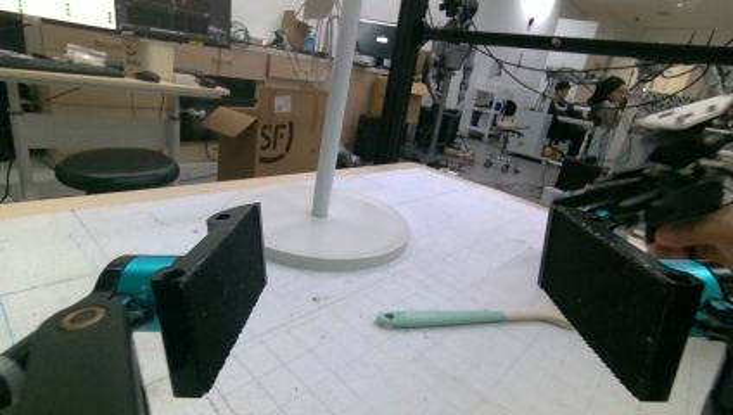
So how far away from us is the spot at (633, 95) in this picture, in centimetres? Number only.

324.4

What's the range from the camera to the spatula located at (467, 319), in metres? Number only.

0.295

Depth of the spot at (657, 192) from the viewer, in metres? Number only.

0.339

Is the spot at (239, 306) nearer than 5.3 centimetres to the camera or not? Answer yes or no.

no

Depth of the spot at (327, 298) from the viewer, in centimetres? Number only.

29.9

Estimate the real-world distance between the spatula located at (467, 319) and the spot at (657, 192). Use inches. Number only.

8.5

